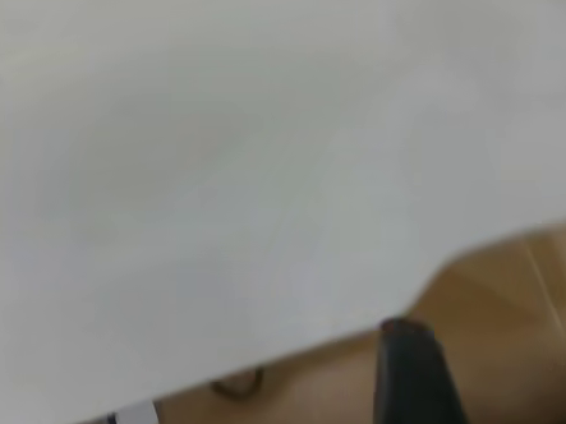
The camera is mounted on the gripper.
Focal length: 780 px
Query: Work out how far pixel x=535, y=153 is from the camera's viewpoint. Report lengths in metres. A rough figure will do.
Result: 0.48 metres or so.
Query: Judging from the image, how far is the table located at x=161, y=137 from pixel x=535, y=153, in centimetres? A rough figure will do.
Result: The distance is about 23 centimetres.
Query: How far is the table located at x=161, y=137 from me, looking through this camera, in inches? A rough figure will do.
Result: Roughly 19 inches.
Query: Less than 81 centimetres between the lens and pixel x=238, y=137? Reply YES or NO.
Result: YES
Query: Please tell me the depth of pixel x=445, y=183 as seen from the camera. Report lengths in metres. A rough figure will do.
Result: Roughly 0.48 metres.
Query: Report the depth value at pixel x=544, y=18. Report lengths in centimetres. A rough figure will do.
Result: The camera is 50 centimetres from pixel x=544, y=18.
